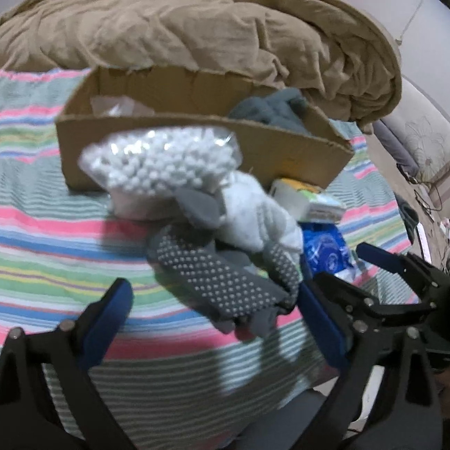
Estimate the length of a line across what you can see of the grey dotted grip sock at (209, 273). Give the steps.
Actual span ~ 6.2 cm
Opposite edges: (158, 234), (258, 310)
Apparent span = sqrt((258 - 158)**2 + (310 - 234)**2) = 126 px
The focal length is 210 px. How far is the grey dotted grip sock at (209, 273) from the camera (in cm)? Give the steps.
Distance from the camera = focal length * actual span / apparent span = 210 * 6.2 / 126 = 10.3 cm
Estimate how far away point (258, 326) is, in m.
0.098
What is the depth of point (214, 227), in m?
0.096
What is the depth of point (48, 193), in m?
0.126
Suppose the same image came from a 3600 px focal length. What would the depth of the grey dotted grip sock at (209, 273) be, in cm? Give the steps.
Distance from the camera = focal length * actual span / apparent span = 3600 * 6.2 / 126 = 177.1 cm
